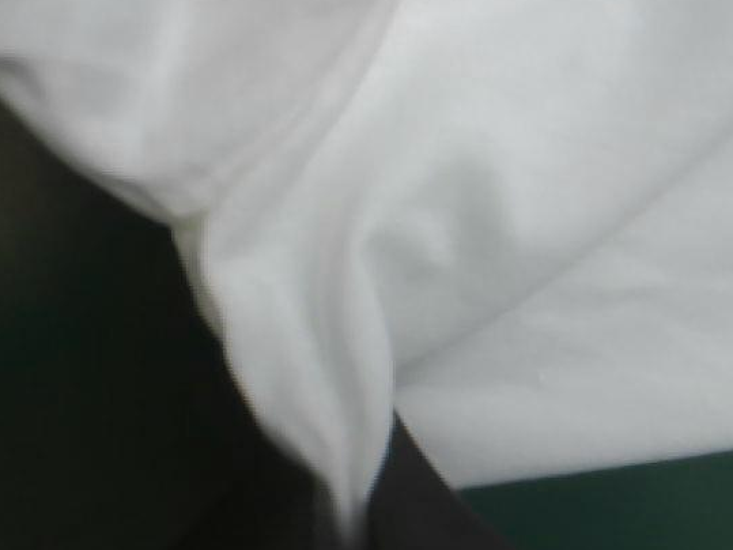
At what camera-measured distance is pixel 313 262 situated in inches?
3.92

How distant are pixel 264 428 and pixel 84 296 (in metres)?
0.032

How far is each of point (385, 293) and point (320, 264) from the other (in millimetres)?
11

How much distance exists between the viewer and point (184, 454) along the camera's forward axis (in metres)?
0.105

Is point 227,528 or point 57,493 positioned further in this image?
point 57,493

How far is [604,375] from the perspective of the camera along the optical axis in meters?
0.114

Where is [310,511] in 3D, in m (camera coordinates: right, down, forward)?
(-0.007, 0.028, 0.082)

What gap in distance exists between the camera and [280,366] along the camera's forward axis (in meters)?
0.099

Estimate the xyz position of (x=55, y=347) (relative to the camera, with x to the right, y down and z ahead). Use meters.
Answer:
(-0.045, 0.011, 0.096)

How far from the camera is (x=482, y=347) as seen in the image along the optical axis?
0.111 meters

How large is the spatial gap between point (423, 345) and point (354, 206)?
0.025 meters

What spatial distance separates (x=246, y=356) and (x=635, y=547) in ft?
0.255

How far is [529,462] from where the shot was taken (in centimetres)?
11.5

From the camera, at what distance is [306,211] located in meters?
0.099

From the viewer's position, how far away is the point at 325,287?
0.328ft

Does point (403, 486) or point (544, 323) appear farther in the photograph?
point (544, 323)

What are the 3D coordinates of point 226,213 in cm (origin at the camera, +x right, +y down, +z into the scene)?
(-2.0, -0.9, 9.6)

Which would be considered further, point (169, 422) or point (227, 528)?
point (169, 422)

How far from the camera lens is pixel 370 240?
0.100m

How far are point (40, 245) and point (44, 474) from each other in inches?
1.52

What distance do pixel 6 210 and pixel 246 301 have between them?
0.112 feet
